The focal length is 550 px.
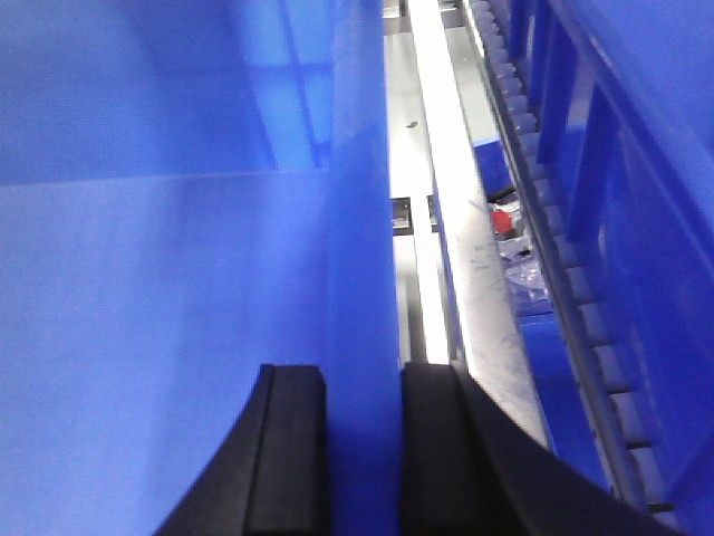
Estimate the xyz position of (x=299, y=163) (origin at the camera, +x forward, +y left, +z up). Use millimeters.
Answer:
(332, 34, 53)

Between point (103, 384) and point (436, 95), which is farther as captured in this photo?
point (436, 95)

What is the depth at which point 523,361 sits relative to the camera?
1.151 ft

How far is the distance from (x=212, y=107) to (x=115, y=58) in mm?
51

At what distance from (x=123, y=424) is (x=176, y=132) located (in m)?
0.15

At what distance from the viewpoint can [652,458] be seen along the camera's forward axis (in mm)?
316

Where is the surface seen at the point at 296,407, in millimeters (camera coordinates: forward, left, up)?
(93, 10, -26)

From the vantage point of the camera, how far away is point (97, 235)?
31.6 cm

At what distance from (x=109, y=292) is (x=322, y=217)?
12.3 centimetres

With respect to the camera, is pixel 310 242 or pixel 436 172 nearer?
pixel 310 242

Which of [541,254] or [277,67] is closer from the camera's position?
[277,67]

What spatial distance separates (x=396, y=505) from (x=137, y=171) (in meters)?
0.29

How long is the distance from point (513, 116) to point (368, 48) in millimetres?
373

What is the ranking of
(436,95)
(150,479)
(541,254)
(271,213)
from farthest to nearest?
1. (436,95)
2. (541,254)
3. (271,213)
4. (150,479)

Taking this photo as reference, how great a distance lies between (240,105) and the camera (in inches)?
11.44

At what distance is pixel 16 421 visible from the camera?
274 millimetres

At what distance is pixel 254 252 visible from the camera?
1.000 ft

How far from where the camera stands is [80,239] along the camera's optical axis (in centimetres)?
31.6

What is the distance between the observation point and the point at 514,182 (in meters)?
0.49

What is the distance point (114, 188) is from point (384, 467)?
29.4 centimetres

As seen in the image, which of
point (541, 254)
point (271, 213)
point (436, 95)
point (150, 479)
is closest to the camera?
point (150, 479)

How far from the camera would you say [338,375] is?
0.10m

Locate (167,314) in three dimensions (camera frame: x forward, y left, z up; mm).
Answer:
(291, 99, -33)
